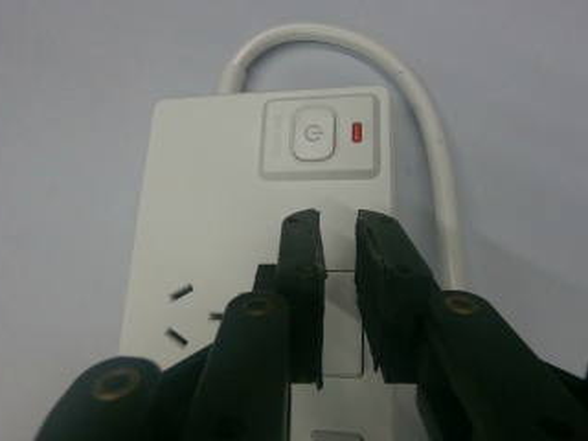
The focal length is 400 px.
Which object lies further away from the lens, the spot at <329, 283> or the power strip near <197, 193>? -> the power strip near <197, 193>
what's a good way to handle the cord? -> gently, without yanking or kinking it
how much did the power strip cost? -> i can't tell its price from a photo.
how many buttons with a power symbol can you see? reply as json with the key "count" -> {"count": 1}
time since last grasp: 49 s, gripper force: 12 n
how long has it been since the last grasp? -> 49 s
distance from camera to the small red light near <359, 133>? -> 0.126 m
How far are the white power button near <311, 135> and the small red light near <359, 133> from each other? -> 0.015 m
